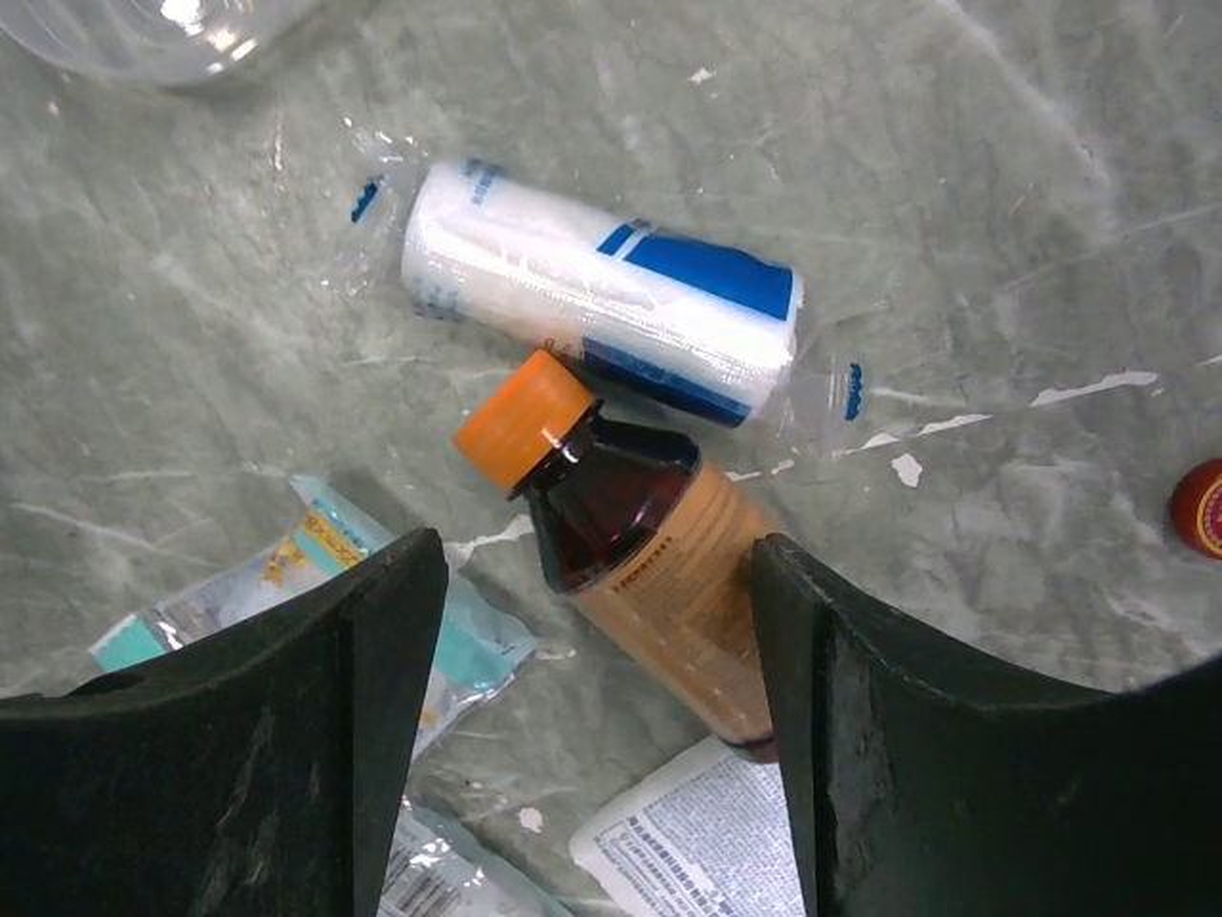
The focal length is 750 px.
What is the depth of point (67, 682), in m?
0.204
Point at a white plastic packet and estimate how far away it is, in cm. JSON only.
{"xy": [485, 640], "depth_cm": 18.3}
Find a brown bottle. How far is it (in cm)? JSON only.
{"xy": [646, 533], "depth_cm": 14.6}
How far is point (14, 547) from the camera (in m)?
0.195
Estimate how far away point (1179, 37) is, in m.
0.164
